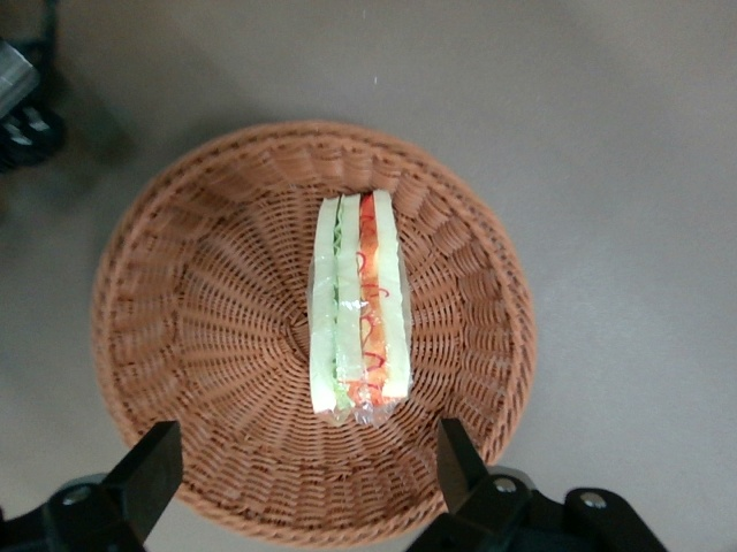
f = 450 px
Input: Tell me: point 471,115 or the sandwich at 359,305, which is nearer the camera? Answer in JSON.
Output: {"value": "sandwich at 359,305"}
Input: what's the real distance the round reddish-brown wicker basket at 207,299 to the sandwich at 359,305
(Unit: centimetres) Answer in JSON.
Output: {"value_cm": 13.9}
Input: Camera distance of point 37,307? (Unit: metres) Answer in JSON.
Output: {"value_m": 0.349}
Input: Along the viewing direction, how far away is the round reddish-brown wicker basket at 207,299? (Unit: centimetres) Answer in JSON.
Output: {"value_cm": 33.0}
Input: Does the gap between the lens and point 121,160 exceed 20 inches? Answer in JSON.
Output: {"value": false}
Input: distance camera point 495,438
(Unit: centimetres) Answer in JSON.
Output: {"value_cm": 29.8}
